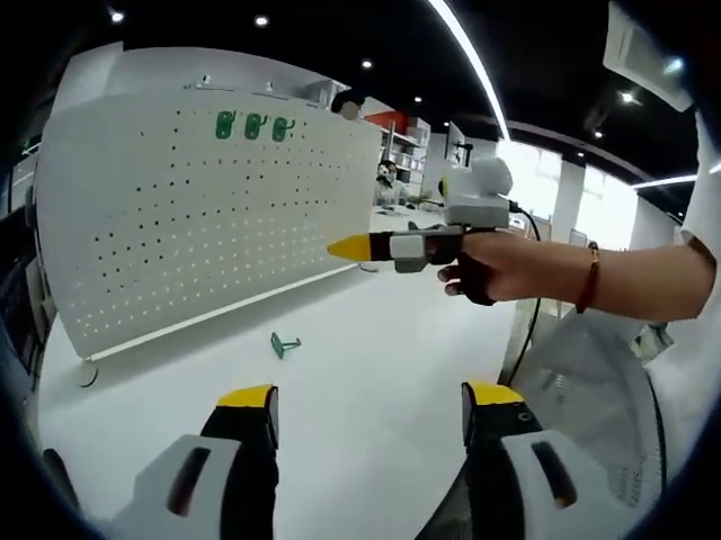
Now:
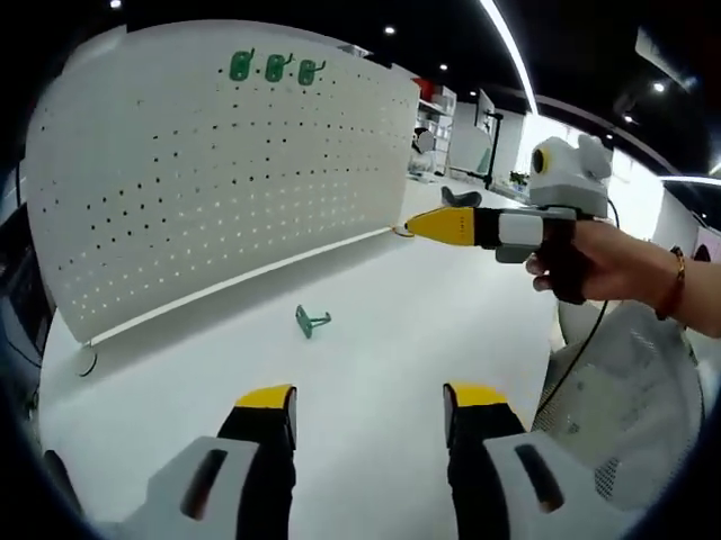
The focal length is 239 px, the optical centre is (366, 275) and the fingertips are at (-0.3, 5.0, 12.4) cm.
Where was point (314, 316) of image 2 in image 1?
[286, 341]
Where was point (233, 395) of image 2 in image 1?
[216, 398]
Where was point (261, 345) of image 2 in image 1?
[243, 365]
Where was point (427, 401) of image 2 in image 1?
[400, 411]
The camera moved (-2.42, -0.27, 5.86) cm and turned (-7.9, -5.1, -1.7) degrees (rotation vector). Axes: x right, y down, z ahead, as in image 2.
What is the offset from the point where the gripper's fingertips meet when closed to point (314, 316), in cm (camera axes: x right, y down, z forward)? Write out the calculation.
Match in image 1: (286, 341)
Lens distortion: too large to triangulate
Estimated depth ≈ 29.5 cm
Right of the camera ≈ -6.6 cm
Down from the camera ≈ 5.2 cm
From the fingertips = (right, down, depth) - fingertips = (-6.6, 5.2, 29.5) - (-0.3, 5.0, 12.4) = (-6.3, 0.2, 17.1) cm
Between the fingers? no
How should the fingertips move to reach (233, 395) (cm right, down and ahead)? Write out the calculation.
Match in image 1: (216, 398)
Lens distortion: too large to triangulate
Estimated depth ≈ 18.3 cm
Right of the camera ≈ -12.8 cm
Down from the camera ≈ 11.5 cm
From the fingertips = (right, down, depth) - fingertips = (-12.8, 11.5, 18.3) - (-0.3, 5.0, 12.4) = (-12.5, 6.5, 5.9) cm
Between the fingers? no
